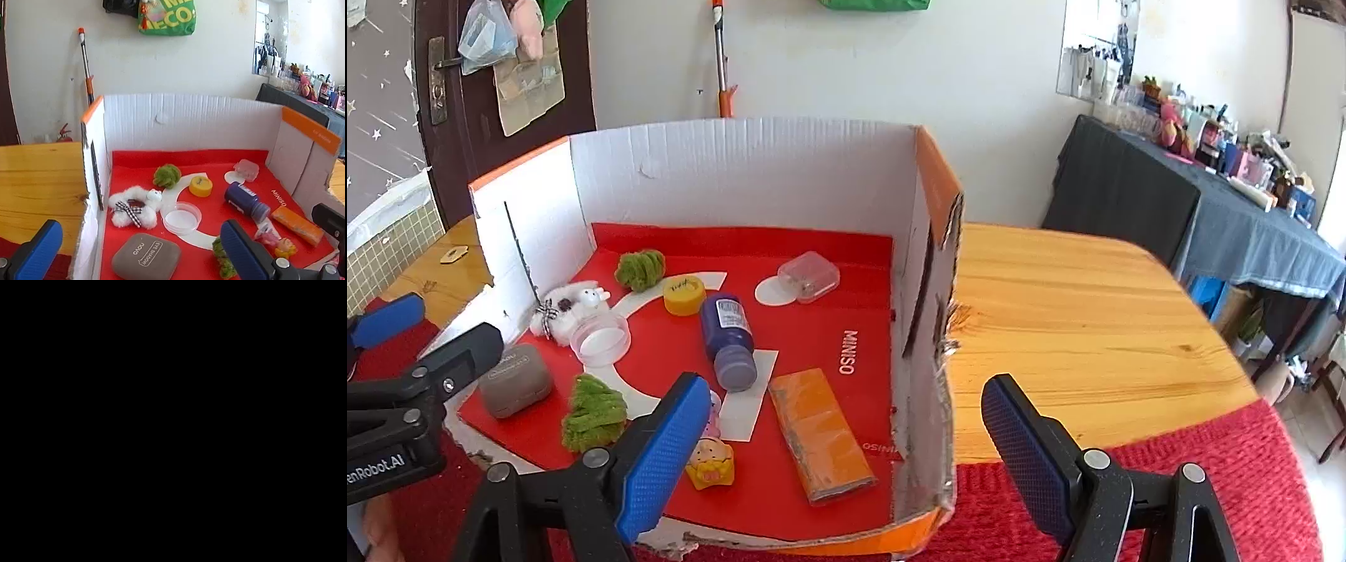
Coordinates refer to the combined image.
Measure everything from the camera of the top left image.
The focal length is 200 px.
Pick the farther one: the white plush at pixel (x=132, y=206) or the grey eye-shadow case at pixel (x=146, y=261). The white plush is farther.
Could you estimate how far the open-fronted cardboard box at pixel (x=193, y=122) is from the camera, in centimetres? About 25.4 cm.
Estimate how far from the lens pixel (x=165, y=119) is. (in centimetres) The depth is 25.0 cm.
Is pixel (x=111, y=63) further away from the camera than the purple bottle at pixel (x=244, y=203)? yes
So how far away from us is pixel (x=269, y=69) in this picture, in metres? Maybe 1.152 m.
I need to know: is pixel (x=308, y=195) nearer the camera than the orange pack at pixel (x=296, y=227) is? no
